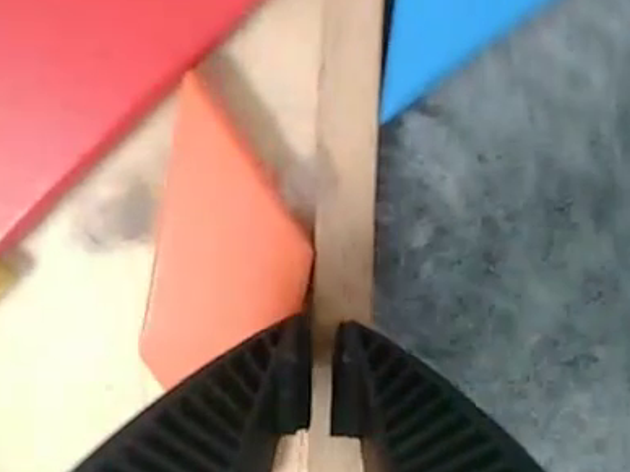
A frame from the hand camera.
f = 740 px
Question: What is the direct line distance between the surface at x=255, y=236 and the surface at x=479, y=229? Round it.
Answer: 4 cm

Question: What depth does the camera see the surface at x=255, y=236 at? Round it.
Answer: 12 cm

Question: Roughly how far is the surface at x=544, y=370 from the surface at x=153, y=70 in the actual scene? Round it.
Answer: 8 cm

Question: Can you tell how far the surface at x=479, y=229 is from the camera? Round it.
Answer: 13 cm

Question: How far from the camera would you say the surface at x=437, y=276 is? Round it.
Answer: 13 cm

Question: how about the surface at x=371, y=77, is it farther than 6 cm from the camera
Yes or no?
Answer: Yes

Question: What's the depth of the surface at x=544, y=370 in this frame? Round it.
Answer: 13 cm

